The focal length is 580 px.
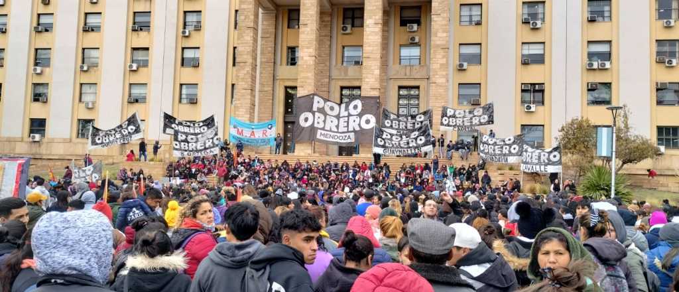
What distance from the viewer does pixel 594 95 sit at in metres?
38.1

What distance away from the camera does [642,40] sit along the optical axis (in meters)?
37.7

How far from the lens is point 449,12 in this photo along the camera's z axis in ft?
131

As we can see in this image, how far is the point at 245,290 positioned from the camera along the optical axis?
380cm

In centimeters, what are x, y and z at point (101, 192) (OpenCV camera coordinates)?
(-539, 104, 1300)

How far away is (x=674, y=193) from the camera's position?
33.5 meters

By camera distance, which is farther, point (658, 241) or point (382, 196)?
point (382, 196)

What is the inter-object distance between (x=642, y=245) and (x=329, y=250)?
3.96 m

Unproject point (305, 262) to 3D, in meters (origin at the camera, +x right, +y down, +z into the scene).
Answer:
(-0.24, 0.83, 4.12)

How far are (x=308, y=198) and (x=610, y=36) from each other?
33399mm

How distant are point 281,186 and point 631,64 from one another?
28369 mm

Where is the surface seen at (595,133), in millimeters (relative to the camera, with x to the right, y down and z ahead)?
(15219, -730, 34250)

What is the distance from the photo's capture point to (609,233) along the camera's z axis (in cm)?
532

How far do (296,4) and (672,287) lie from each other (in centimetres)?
4001

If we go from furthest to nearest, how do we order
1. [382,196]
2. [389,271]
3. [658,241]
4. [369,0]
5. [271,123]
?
[369,0], [271,123], [382,196], [658,241], [389,271]

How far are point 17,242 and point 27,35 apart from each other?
47.1 m

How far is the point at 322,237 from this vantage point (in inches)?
213

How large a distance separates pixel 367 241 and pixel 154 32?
43.1 metres

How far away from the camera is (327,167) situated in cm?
3022

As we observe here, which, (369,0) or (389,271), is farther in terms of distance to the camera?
(369,0)

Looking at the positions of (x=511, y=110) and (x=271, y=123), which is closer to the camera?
(x=271, y=123)

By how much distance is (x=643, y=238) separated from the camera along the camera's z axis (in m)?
6.93

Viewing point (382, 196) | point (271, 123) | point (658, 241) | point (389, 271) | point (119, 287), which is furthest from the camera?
point (271, 123)
